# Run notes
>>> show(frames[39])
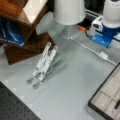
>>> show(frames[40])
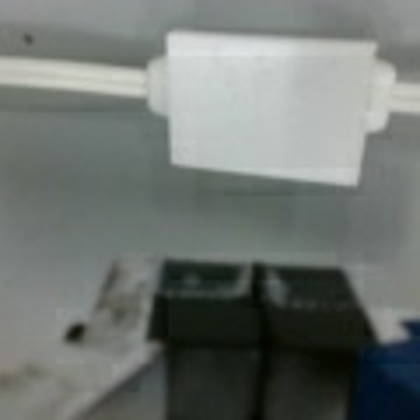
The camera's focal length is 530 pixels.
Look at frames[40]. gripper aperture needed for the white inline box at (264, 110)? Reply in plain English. roughly 0.030 m
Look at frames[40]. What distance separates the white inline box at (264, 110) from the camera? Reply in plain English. It's about 0.115 m away.
